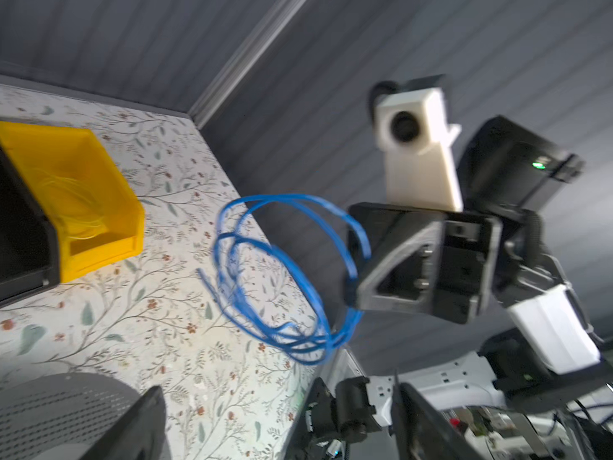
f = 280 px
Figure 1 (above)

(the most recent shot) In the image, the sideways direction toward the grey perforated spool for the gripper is left.
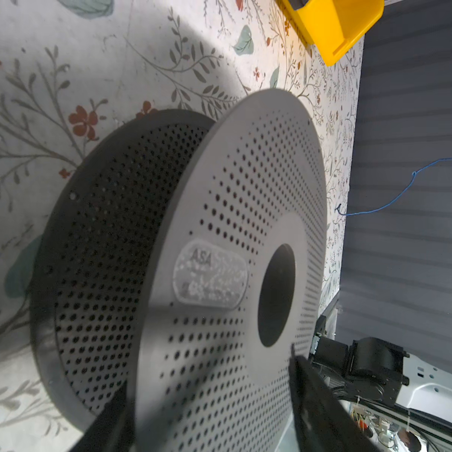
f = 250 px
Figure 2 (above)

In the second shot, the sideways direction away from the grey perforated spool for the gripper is right.
